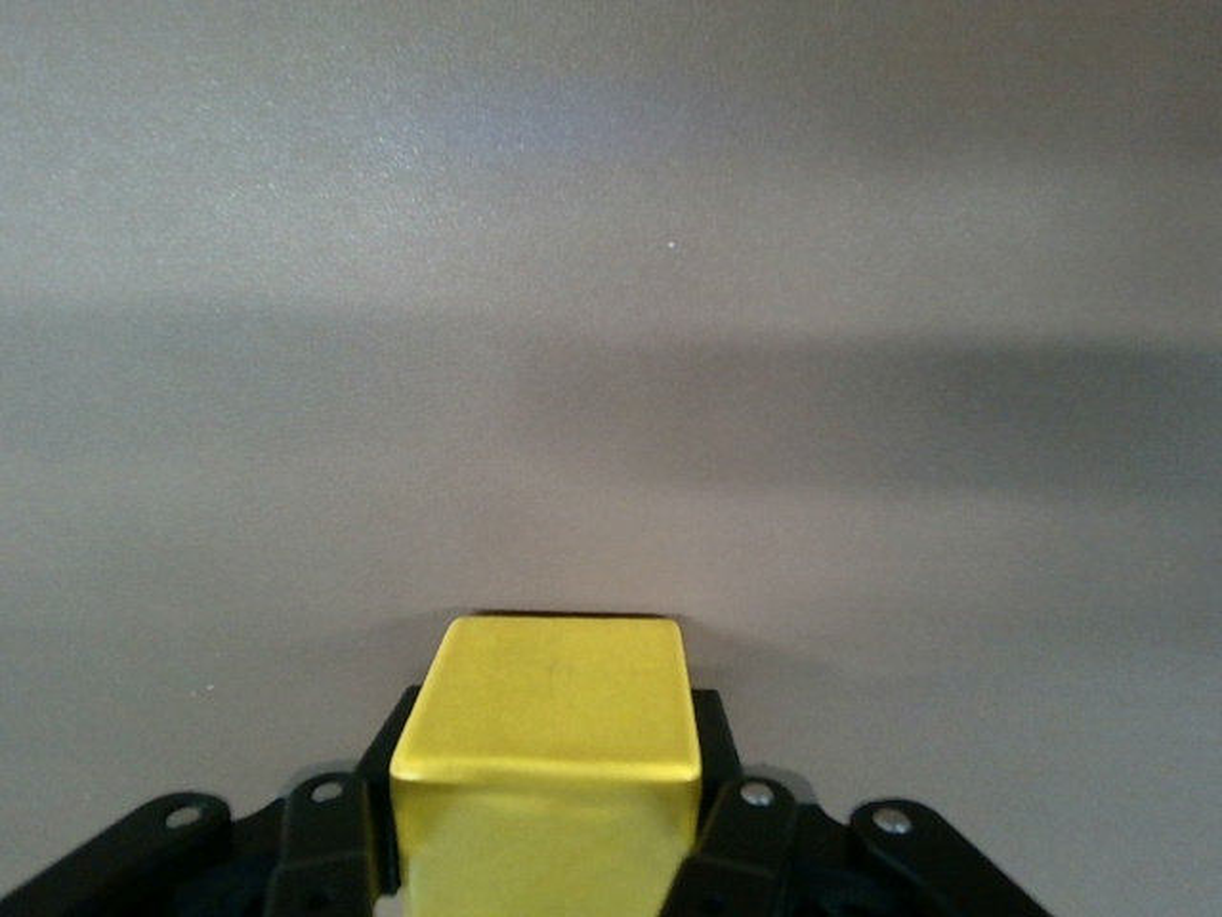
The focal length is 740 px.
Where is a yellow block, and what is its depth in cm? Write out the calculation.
Position in the image: (545, 765)
Opposite edges: (392, 766), (699, 766)
Size in the image = 699 - 392 = 307 px
Physical size ≈ 4.8 cm
Distance from the camera = focal length * physical size / size in the image = 740 * 4.8 / 307 = 11.6 cm
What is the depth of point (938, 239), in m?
0.140
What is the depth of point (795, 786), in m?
0.167
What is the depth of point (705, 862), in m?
0.093
